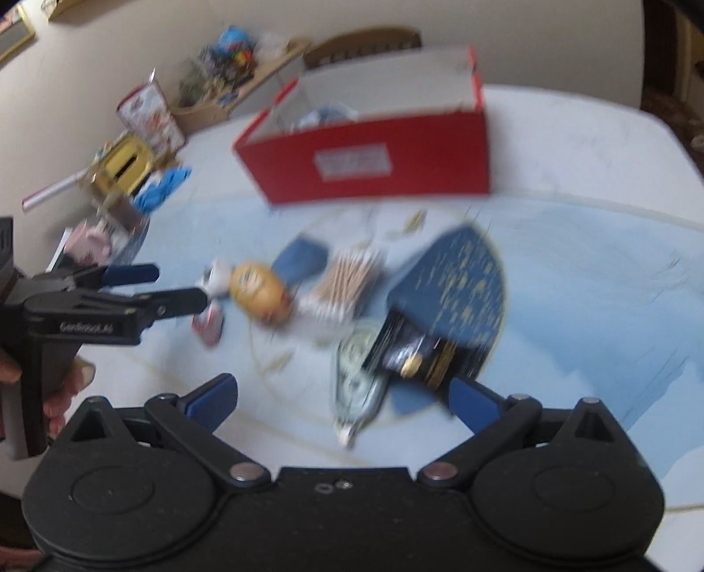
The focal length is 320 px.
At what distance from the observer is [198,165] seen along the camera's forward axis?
63.8cm

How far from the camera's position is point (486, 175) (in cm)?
28.8

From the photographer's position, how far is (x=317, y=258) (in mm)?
345

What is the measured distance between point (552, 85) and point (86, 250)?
4.962 ft

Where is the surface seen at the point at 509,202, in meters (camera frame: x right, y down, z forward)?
(0.173, -0.102, 0.301)

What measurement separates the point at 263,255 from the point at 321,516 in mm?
357

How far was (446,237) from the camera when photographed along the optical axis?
304 mm

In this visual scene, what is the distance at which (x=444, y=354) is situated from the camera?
0.214 metres

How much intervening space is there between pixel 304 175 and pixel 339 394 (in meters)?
0.249

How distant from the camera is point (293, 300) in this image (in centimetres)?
32.3

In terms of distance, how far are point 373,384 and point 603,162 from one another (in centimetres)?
38.5

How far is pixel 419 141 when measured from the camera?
27.7cm

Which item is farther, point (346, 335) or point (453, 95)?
point (453, 95)

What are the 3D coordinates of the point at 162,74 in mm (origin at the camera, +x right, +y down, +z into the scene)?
(-604, -749, 765)

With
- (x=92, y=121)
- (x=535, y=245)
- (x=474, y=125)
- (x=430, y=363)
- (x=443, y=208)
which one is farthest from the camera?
(x=92, y=121)

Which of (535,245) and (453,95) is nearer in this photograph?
(535,245)

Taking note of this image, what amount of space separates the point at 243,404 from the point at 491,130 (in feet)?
1.492

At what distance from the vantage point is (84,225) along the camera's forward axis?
0.507m

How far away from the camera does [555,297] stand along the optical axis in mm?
233

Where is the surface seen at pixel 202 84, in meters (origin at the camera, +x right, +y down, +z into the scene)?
(-0.495, -0.749, 0.875)

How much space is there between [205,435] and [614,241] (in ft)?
1.155

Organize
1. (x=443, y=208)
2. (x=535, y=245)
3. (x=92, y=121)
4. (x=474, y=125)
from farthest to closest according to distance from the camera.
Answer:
(x=92, y=121) → (x=443, y=208) → (x=535, y=245) → (x=474, y=125)

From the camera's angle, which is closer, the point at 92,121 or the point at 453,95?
the point at 453,95
